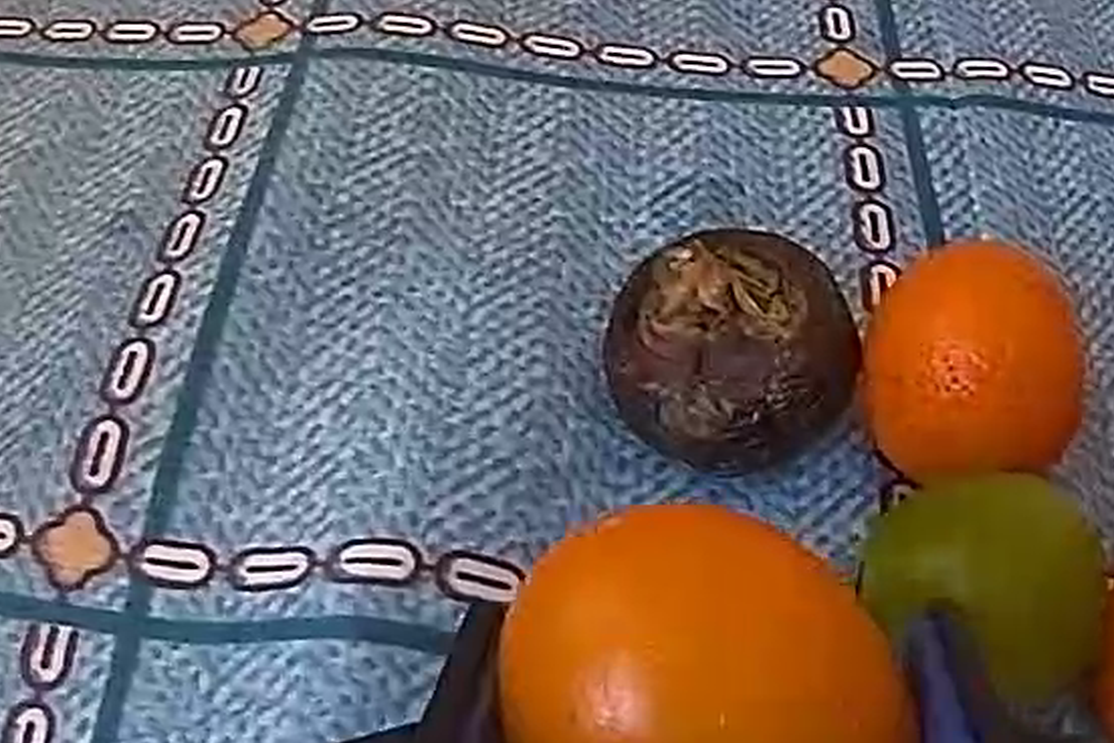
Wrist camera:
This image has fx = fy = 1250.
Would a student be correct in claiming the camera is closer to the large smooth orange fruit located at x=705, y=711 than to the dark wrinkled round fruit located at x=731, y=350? yes
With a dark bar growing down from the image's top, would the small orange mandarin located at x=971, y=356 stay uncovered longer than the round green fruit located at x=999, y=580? no
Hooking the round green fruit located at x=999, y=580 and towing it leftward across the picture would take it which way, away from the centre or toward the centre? toward the centre
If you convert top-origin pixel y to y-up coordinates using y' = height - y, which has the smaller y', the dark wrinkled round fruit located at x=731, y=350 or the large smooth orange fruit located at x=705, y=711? the large smooth orange fruit
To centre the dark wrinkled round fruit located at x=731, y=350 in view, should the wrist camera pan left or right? right
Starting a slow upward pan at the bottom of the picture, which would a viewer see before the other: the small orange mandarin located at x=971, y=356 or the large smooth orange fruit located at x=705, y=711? the large smooth orange fruit
